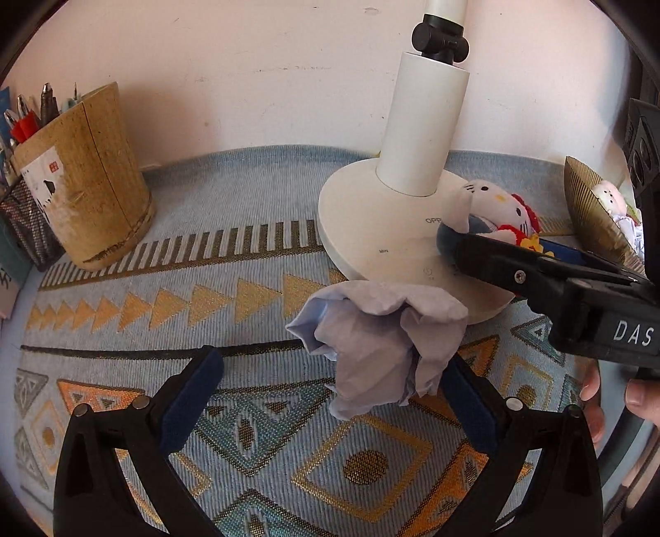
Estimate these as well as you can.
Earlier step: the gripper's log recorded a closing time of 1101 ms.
[request] i need the depth for the patterned cloth at column 256, row 313
[reply] 13.0 cm
[request] Depth of the spot at column 371, row 231 from the viewer?
[reply] 14.7 cm
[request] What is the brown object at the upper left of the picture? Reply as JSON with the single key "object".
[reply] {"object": "wooden pen holder"}
[request] Estimate how far from the lens the crumpled pale paper at column 380, row 343 is.
[reply] 7.6 cm
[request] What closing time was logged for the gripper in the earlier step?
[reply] The logged closing time was 1101 ms.
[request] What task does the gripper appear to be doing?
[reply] It seems to be picking up or putting down a crumpled piece of paper or tissue.
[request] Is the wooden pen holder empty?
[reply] No, there are pens or similar items sticking out of it.
